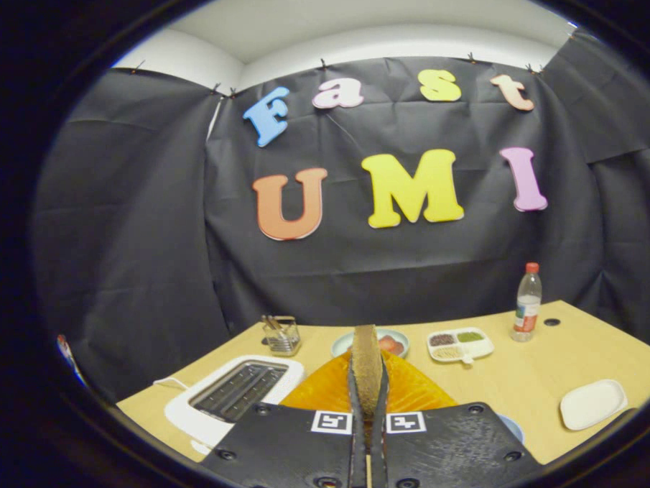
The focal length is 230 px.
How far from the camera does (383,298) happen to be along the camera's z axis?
2.602 feet

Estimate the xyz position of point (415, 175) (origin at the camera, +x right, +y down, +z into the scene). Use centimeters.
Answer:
(31.8, -29.0, 76.3)

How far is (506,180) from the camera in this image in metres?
0.63

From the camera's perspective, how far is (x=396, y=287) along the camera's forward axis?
30.65 inches

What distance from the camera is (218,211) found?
93.5 centimetres

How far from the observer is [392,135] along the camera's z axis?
781 millimetres

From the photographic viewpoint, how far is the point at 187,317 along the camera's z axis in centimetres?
76.9

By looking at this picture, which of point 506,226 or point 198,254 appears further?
point 198,254

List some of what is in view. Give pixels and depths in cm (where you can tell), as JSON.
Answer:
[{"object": "toaster", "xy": [233, 397]}, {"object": "round plate", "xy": [398, 336], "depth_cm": 55.5}, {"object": "small white dish", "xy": [592, 404]}, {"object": "white tray", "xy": [460, 345], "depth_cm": 43.7}, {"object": "bottle", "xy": [527, 302], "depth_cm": 35.5}]

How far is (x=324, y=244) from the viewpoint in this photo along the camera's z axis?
2.829 ft

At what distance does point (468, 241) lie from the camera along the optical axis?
0.70m

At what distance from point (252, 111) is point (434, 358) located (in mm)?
1362

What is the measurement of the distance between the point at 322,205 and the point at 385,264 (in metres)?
0.34

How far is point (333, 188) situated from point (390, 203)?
0.23m

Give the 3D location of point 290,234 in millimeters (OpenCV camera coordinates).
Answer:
(-136, -41, 899)

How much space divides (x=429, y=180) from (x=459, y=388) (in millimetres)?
754

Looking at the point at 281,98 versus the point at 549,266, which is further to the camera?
the point at 281,98

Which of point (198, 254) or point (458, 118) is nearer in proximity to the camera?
point (458, 118)
